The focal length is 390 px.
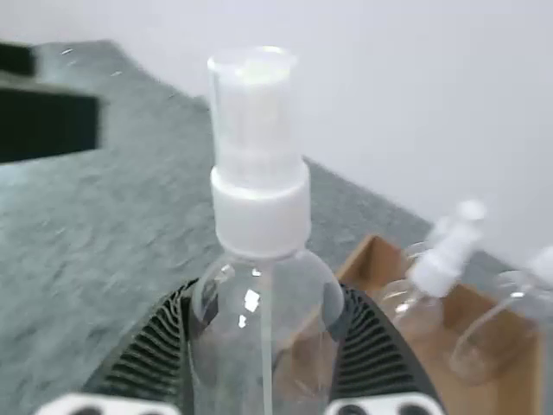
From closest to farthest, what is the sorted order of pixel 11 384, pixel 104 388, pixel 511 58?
1. pixel 104 388
2. pixel 11 384
3. pixel 511 58

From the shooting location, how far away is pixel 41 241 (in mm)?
325

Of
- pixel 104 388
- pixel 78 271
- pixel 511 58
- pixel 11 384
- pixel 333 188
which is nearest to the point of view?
pixel 104 388

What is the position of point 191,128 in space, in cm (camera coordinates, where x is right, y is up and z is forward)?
(-12.6, 10.7, 52.5)

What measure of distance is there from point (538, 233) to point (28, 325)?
1.663ft

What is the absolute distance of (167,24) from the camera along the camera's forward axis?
0.605m

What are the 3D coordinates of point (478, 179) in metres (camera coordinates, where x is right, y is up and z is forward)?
(0.228, 0.034, 0.461)

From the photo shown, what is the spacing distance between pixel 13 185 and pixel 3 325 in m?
0.162

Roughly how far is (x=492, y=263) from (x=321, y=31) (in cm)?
35.3

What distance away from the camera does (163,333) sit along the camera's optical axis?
0.095 metres

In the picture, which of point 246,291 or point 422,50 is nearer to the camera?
point 246,291

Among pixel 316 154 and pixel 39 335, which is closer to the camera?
pixel 39 335

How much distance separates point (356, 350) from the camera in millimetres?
94

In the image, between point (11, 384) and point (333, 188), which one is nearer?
point (11, 384)

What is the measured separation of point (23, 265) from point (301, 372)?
286mm

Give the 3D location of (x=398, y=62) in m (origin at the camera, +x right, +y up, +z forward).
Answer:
(0.130, 0.167, 0.448)

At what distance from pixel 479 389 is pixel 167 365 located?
340 mm

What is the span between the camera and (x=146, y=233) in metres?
0.358

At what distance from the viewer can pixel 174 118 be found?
1.759 ft

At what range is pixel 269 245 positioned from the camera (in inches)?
3.40

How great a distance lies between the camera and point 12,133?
125 mm

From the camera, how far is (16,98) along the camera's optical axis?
122 millimetres
